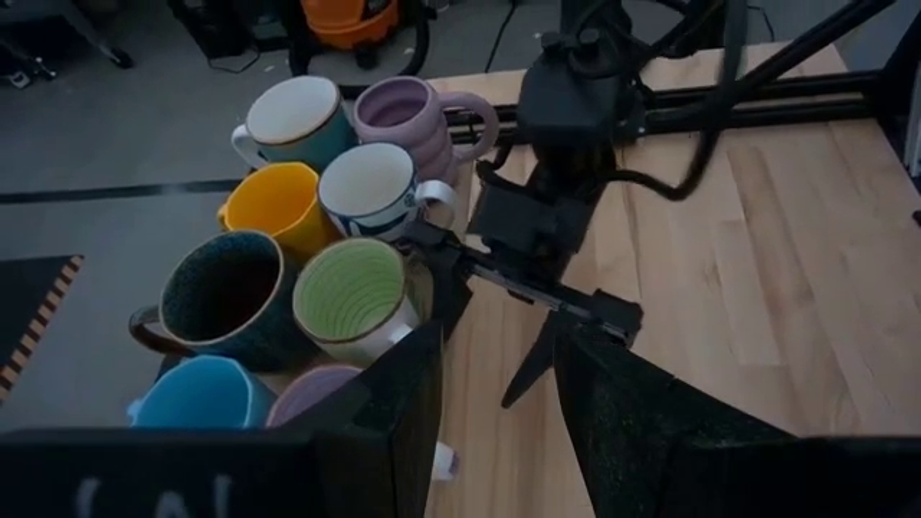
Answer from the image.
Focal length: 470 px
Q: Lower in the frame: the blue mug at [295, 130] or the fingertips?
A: In the frame, the fingertips appear lower than the blue mug at [295, 130].
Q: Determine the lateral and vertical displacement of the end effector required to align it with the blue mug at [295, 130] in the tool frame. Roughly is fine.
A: Needs 16 cm to the left and 3 cm up to point at the blue mug at [295, 130].
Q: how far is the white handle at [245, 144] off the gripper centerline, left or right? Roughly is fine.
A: 23 cm to the left.
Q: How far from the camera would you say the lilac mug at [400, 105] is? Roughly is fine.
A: Close to 46 cm.
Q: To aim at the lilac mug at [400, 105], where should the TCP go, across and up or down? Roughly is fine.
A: Go 7 cm to the left and 5 cm up.
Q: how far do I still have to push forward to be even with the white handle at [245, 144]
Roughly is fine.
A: About 38 cm, forward only.
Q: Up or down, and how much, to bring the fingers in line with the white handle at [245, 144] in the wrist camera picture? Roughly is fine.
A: About 1 cm up.
